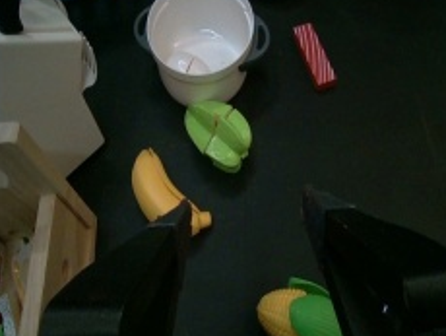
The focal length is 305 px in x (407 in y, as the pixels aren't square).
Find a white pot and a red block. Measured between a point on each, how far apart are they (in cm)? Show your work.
White pot: at (200, 31), depth ≈ 40.0 cm
Red block: at (313, 55), depth ≈ 39.2 cm
Gap in the image plane ≈ 14.8 cm
Depth gap = 40.0 − 39.2 = 0.8 cm
Total distance = √(gap in the image plane² + depth gap²) = √(14.8² + 0.8²) = 14.8 cm
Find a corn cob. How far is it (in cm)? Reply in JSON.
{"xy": [309, 323], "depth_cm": 23.8}
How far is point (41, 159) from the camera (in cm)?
22.7
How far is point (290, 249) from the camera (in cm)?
30.7
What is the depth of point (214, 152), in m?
0.320
